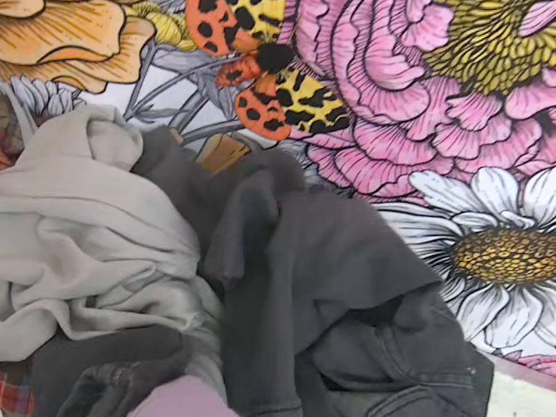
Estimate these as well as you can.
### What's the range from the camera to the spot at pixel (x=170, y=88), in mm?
425 mm

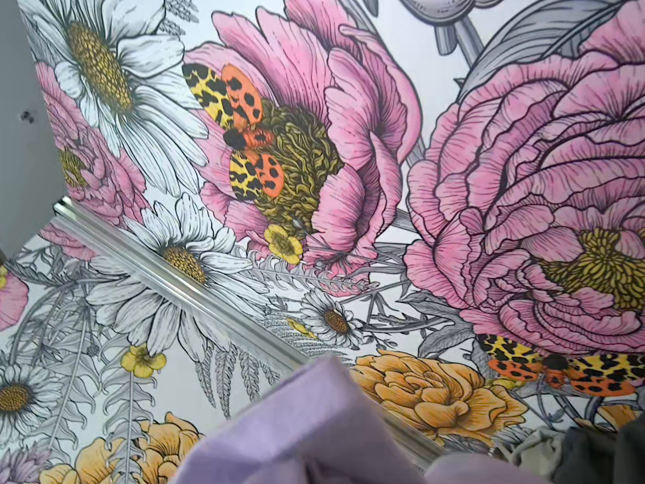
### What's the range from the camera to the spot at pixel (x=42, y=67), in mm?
448 mm

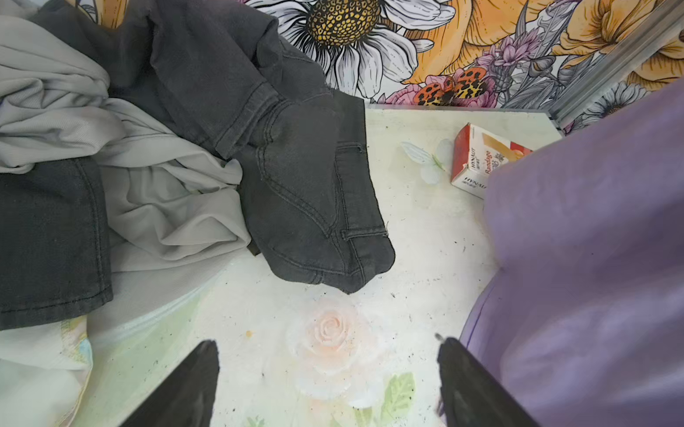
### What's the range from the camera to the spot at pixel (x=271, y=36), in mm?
287 mm

